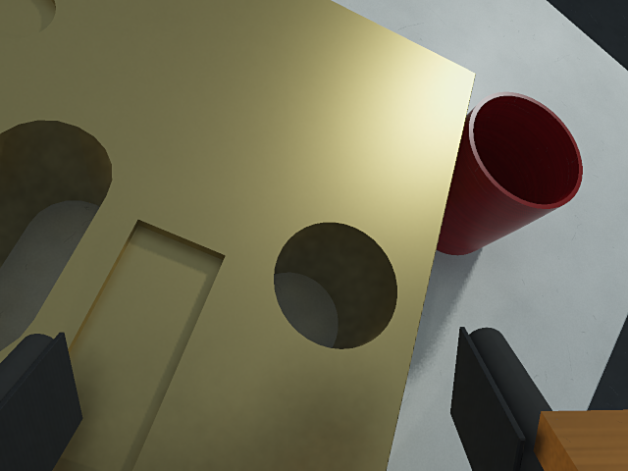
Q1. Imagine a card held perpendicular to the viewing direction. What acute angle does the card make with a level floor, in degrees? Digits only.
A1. 27

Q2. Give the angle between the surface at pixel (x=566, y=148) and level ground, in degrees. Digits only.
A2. 90

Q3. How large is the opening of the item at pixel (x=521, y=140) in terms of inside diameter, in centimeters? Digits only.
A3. 4.7

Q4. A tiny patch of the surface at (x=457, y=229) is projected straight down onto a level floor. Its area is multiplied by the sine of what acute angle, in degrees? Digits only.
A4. 2

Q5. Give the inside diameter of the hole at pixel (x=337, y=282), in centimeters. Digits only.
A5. 3.9

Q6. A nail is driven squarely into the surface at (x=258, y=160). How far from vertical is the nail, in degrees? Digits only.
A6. 0

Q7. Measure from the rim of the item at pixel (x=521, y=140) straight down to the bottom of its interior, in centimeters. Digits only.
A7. 5.2

